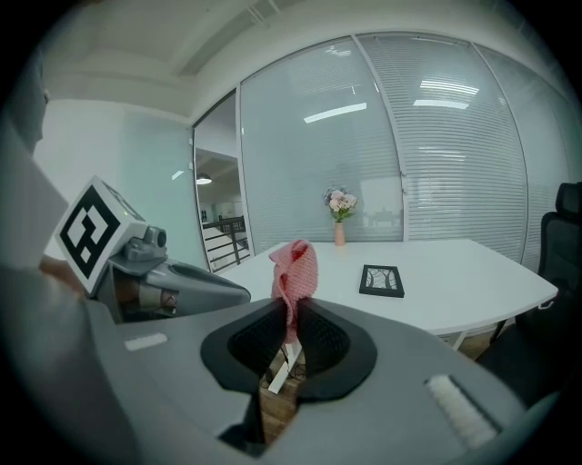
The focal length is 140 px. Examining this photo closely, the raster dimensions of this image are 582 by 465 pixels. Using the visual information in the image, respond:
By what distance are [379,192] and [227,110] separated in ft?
5.347

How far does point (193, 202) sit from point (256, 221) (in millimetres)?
1060

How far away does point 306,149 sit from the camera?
0.780 m

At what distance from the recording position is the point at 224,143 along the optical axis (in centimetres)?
126.9

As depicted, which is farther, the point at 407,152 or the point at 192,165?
the point at 192,165

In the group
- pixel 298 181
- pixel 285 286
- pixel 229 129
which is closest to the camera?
pixel 285 286

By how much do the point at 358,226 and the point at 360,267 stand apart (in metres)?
0.352

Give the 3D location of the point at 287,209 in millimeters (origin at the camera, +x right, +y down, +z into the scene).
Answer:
(-30, -138, 919)

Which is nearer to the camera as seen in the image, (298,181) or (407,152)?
(407,152)

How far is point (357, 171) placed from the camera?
0.679 metres

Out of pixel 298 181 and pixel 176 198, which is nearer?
pixel 298 181

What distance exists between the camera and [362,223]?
0.723m

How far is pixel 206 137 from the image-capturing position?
1.316 meters

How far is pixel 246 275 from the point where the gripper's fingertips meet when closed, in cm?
43.4

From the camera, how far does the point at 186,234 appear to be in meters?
1.392

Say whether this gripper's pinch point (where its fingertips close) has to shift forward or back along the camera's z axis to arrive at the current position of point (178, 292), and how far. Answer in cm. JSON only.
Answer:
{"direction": "back", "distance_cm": 2.1}

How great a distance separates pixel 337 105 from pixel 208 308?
103.0cm

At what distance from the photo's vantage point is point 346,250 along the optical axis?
64.0 centimetres

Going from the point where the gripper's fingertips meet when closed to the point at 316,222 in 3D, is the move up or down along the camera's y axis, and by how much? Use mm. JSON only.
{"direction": "up", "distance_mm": 101}

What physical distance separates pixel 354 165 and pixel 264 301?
803 mm

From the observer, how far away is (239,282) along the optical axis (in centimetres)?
43.8

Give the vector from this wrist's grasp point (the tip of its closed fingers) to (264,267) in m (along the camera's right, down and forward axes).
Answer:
(-0.110, 0.105, 0.448)

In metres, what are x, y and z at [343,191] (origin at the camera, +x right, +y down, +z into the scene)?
(0.259, -0.197, 0.660)

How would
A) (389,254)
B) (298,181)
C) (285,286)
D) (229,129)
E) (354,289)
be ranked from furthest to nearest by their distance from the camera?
(229,129) → (298,181) → (389,254) → (354,289) → (285,286)

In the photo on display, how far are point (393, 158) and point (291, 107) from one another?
2.403 feet

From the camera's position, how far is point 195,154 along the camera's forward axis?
1.454 meters

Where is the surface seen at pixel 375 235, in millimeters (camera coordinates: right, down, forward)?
(464, 33, 701)
